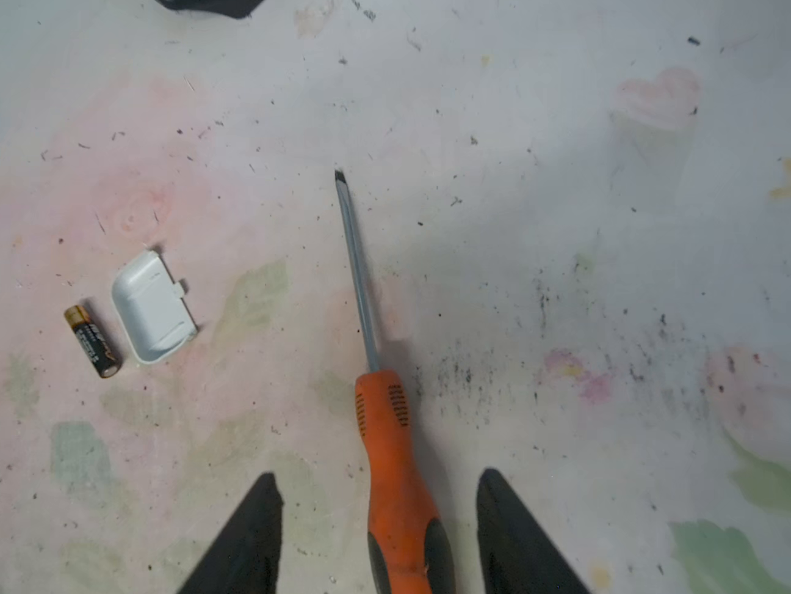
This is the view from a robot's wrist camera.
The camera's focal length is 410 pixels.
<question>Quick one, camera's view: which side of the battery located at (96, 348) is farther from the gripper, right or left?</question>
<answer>Left</answer>
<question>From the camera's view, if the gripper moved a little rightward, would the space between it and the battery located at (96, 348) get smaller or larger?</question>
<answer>Larger</answer>
